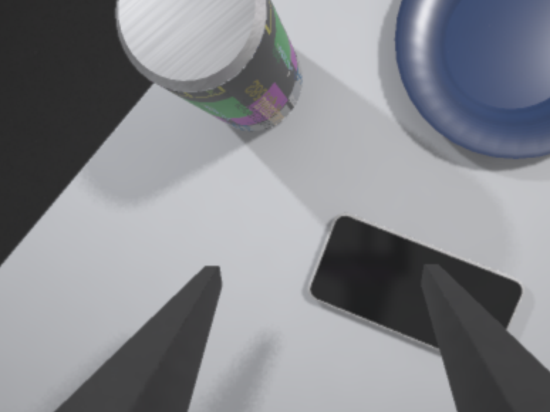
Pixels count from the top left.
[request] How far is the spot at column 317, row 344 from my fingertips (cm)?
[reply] 14.5 cm
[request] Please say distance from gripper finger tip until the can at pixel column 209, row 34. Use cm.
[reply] 12.1 cm
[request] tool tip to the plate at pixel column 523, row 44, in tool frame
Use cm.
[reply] right by 13.8 cm, up by 8.1 cm, forward by 15.2 cm
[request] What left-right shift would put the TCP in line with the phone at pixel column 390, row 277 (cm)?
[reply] right by 4.8 cm
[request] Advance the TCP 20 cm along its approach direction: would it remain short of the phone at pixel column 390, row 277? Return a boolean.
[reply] false
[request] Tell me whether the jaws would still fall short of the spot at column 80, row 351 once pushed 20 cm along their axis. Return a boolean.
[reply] false
